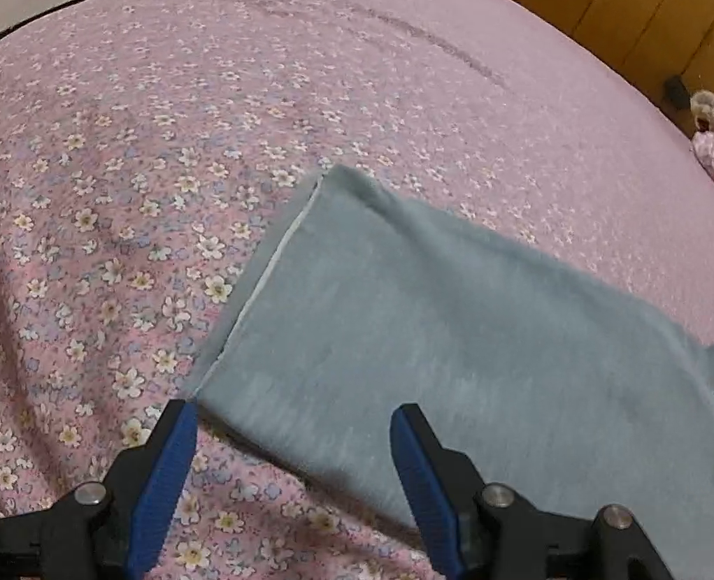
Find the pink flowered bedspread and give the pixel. x=141, y=173
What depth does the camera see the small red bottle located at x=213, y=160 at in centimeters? Not visible.
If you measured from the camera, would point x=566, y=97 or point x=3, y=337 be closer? Point x=3, y=337.
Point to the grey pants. x=484, y=355
